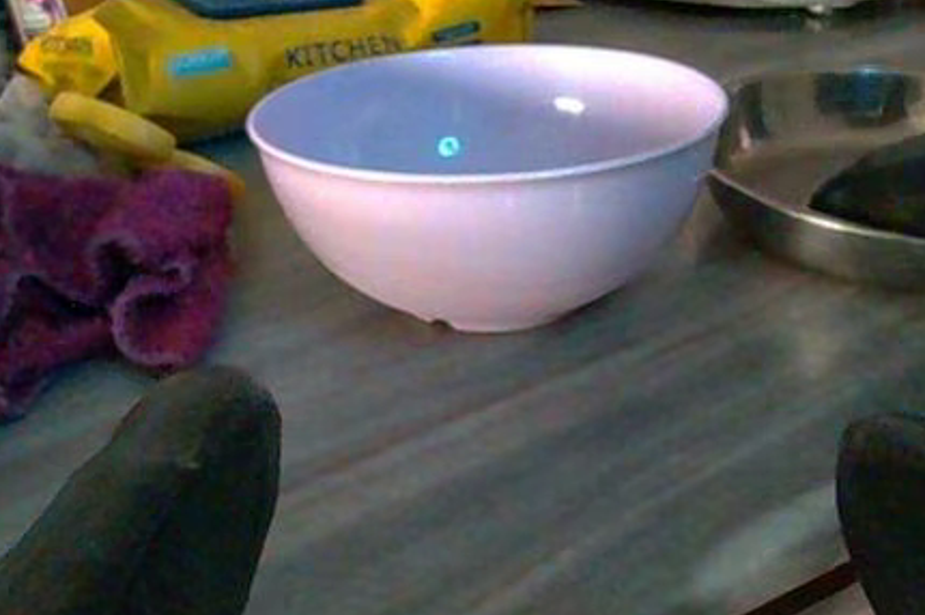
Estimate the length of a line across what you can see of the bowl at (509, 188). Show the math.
True size: about 11.3 cm
Endpoints: (277, 198), (704, 180)
Size in the image = sqrt((704 - 277)^2 + (198 - 180)^2) = 427 px
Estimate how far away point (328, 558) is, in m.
0.177
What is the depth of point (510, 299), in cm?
23.1
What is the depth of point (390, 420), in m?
0.215
